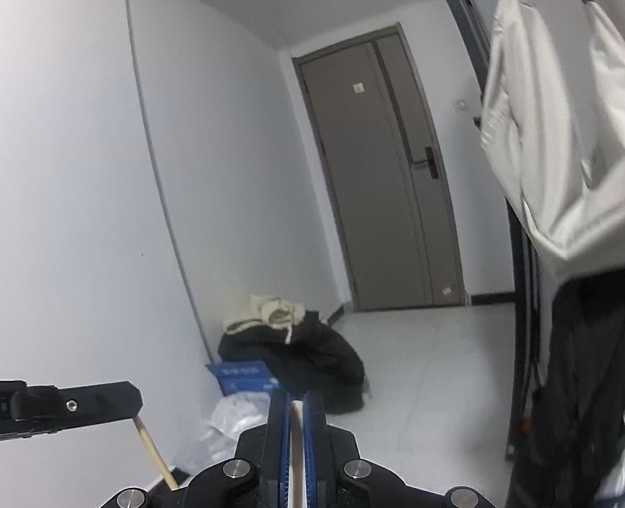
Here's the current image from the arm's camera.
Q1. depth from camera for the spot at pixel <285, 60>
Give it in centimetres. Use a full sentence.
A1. The camera sees the spot at pixel <285, 60> at a depth of 237.4 centimeters.

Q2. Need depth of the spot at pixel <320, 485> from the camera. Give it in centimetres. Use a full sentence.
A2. By my estimate, the spot at pixel <320, 485> is 6.8 centimeters from the camera.

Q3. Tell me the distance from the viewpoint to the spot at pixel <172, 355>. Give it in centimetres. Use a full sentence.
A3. From the lens, the spot at pixel <172, 355> is about 117.7 centimeters away.

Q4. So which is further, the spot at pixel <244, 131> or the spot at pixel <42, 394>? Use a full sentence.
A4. Of the pair the spot at pixel <244, 131> and the spot at pixel <42, 394>, the one farther out is the spot at pixel <244, 131>.

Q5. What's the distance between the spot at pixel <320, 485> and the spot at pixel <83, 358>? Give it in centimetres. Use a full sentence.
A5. The distance of the spot at pixel <320, 485> from the spot at pixel <83, 358> is about 109.3 centimeters.

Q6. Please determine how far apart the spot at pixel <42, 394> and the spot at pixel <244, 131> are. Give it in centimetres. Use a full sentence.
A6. The vector from the spot at pixel <42, 394> to the spot at pixel <244, 131> has a length of 191.6 centimeters.

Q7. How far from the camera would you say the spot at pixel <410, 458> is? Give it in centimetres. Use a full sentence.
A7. The estimated depth of the spot at pixel <410, 458> from the camera is 97.6 centimeters.

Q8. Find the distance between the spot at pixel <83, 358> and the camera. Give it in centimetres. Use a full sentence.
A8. Measured from the camera, the spot at pixel <83, 358> is 85.9 centimeters away.

